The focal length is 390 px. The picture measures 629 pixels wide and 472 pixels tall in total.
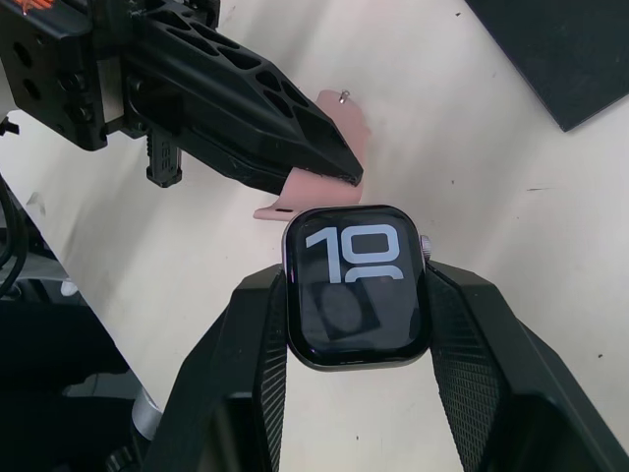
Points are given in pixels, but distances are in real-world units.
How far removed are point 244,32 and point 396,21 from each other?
10.4 centimetres

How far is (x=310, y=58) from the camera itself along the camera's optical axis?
0.211 m

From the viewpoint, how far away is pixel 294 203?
0.377 feet

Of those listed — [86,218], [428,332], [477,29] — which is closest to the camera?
[428,332]

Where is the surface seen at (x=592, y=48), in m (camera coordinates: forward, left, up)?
(0.139, -0.100, 0.068)

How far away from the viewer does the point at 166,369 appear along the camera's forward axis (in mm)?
240

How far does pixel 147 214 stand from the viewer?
26.8 centimetres

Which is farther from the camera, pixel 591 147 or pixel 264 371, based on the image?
pixel 591 147

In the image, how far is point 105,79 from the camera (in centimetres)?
11.4

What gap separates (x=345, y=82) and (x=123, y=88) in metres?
0.111

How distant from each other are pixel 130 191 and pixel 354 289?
24.2cm

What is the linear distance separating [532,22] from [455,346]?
0.467 feet

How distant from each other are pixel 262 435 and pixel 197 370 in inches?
0.57

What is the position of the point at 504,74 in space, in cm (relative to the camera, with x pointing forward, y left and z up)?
(15.7, -7.7, 6.6)

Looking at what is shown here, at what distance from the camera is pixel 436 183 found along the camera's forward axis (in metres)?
0.165

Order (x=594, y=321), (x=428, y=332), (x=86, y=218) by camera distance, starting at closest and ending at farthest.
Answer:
(x=428, y=332) → (x=594, y=321) → (x=86, y=218)

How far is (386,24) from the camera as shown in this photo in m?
0.189

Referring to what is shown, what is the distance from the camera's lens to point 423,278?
9.6 centimetres

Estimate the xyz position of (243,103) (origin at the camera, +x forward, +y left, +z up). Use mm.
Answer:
(105, 20, 36)

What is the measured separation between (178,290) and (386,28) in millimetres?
190

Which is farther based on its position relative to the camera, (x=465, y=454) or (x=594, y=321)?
(x=594, y=321)

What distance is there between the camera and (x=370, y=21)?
19.4 cm

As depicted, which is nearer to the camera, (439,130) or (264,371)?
(264,371)
